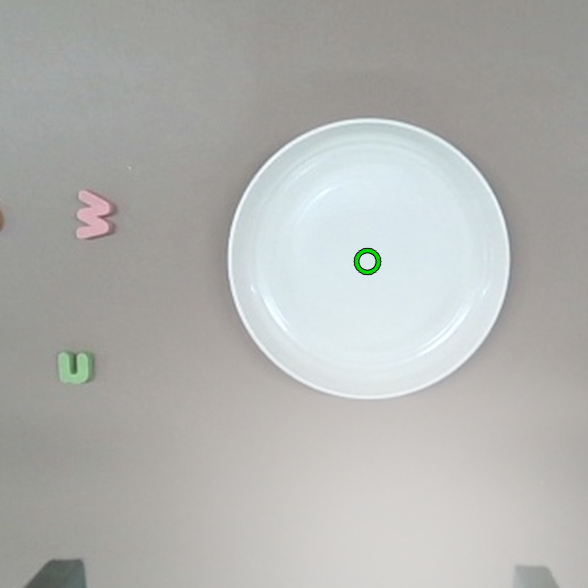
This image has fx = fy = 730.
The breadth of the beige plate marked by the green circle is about 7.9 inches.
